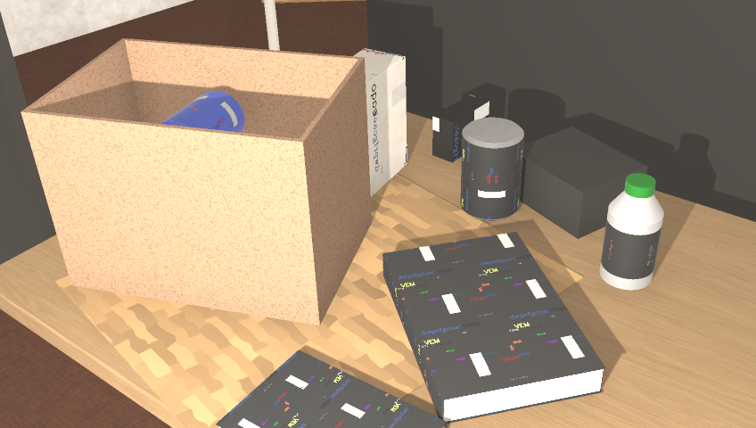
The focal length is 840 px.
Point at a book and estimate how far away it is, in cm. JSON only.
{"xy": [488, 327], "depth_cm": 83.2}
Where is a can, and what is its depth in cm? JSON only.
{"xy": [491, 168], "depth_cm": 100.0}
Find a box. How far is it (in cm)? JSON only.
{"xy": [574, 179], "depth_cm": 100.1}
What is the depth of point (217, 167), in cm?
81.4
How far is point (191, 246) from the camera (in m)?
0.880
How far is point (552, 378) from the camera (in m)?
0.771
